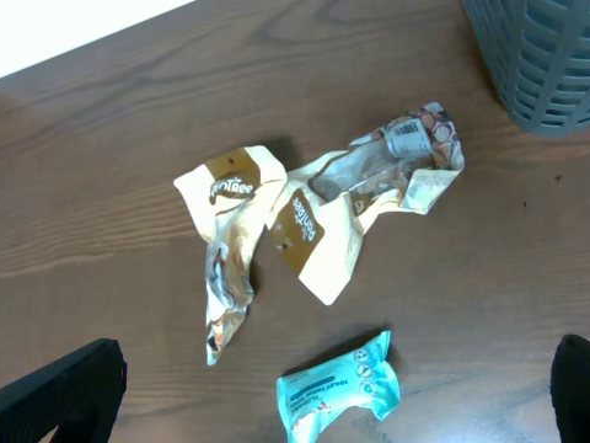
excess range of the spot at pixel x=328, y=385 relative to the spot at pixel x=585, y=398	26.1 cm
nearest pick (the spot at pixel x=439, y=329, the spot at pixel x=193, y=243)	The spot at pixel x=439, y=329
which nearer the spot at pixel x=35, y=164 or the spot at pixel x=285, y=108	The spot at pixel x=285, y=108
